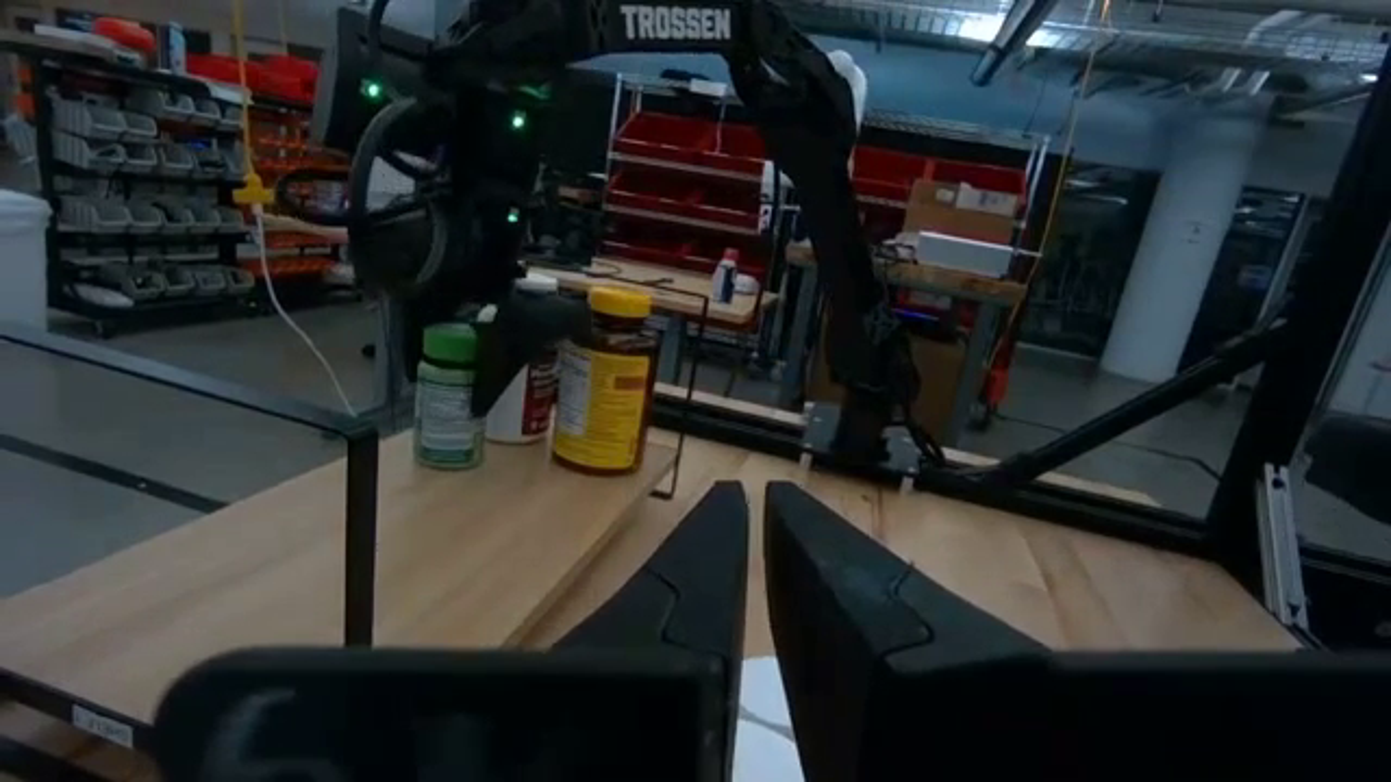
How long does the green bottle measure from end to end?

~0.099 m

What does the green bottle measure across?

~0.037 m

